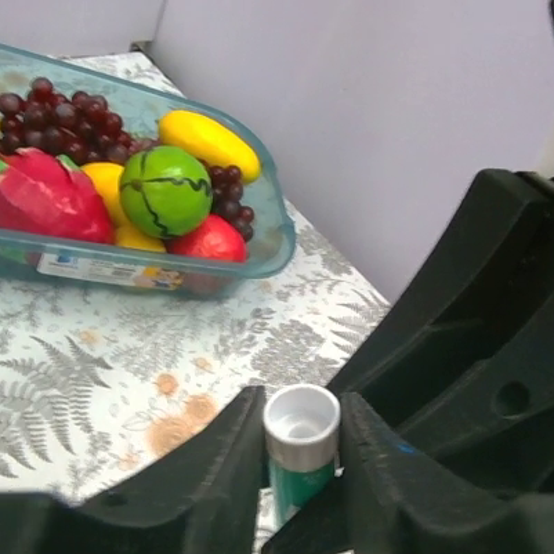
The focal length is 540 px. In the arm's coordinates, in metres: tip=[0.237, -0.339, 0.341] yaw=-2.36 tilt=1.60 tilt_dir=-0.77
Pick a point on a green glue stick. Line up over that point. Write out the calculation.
Green glue stick: pixel (300, 417)
Going straight down, the gripper lands at: (301, 402)
Offset right in the picture ≈ -0.003 m
Offset up in the picture ≈ -0.008 m
Picture right, in the arm's axes = (cos(yaw), sin(yaw)) = (cos(-2.36), sin(-2.36)) = (-0.710, -0.704)
Picture up, in the arm's axes = (-sin(yaw), cos(yaw)) = (0.704, -0.710)
Move = offset right · picture right + offset up · picture up = -0.003 · (-0.710, -0.704) + (-0.008) · (0.704, -0.710) = (-0.004, 0.008) m
Goal = tip + move = (0.237, -0.339) + (-0.004, 0.008) = (0.233, -0.331) m
Length of the move = √((-0.004)² + 0.008²) = 0.009 m
Lined up already (within 0.02 m)? 0.009 < 0.02, so yes
